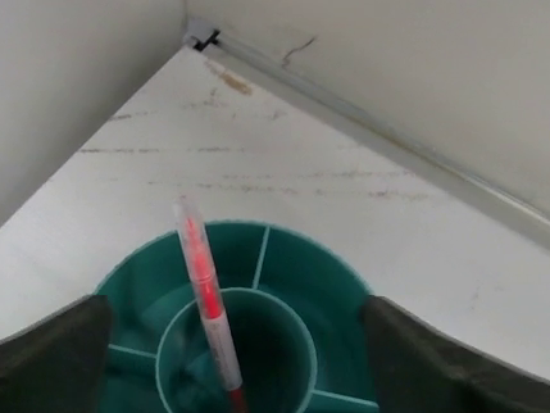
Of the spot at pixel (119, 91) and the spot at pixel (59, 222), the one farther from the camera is the spot at pixel (119, 91).
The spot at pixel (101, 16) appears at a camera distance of 36.9cm.
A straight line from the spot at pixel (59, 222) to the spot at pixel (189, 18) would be 23.2cm long.
